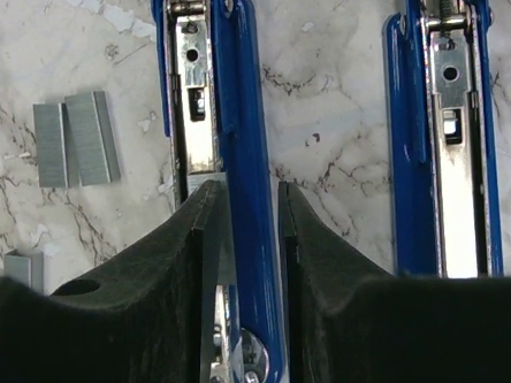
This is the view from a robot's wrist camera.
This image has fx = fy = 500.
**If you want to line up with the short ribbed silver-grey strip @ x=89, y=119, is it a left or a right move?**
Left

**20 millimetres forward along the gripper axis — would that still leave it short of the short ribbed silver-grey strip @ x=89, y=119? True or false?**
True

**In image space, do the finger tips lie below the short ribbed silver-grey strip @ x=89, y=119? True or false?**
True

